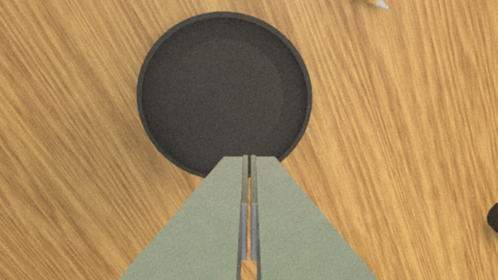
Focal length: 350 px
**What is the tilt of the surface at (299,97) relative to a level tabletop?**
44 deg

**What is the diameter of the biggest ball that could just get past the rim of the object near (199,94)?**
9.3 centimetres

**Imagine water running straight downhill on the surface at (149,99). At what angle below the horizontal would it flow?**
47 deg

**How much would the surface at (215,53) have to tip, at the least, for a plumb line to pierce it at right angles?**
0 deg

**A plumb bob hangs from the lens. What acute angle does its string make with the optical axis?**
23 deg

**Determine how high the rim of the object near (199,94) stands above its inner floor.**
1.2 centimetres

